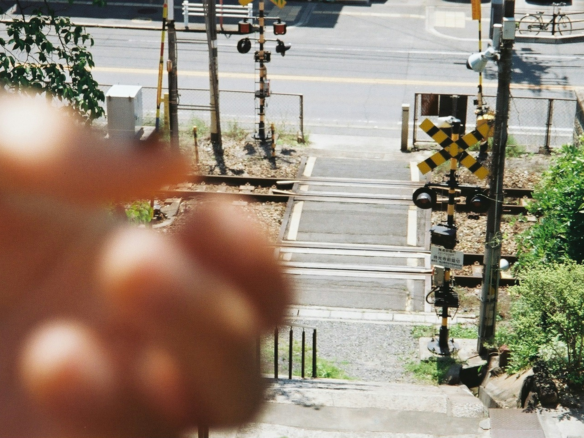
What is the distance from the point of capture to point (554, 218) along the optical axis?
11.8 meters

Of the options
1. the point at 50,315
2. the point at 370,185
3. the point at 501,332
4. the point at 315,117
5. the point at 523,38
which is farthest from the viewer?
the point at 523,38

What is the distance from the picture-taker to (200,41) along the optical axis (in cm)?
2548

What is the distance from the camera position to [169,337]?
99 centimetres

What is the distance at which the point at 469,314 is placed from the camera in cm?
1170

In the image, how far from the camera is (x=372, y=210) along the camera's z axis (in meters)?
14.8

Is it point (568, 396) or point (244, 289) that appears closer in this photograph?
point (244, 289)

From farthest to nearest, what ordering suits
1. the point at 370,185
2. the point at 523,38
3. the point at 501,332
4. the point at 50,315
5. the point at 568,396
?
the point at 523,38, the point at 370,185, the point at 501,332, the point at 568,396, the point at 50,315

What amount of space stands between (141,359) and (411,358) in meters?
9.51

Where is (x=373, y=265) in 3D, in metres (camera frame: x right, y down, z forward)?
(1.40, 0.81, 12.86)

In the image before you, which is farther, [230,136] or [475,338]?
[230,136]

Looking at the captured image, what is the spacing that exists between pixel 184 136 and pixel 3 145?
1778mm

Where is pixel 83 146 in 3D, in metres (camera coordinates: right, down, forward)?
(-0.29, -0.10, 1.02)

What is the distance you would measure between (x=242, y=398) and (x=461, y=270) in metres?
12.1

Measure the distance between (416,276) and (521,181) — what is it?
484 cm

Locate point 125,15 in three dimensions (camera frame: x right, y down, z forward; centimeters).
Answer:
(-634, -774, 2820)

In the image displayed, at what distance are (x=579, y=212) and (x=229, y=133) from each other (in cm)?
956

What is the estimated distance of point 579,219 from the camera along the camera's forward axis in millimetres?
11141

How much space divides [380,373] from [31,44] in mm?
6514

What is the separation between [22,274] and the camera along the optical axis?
95 centimetres

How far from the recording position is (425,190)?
9.93 m

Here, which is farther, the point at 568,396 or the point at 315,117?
the point at 315,117

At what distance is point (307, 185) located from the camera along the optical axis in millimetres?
15825
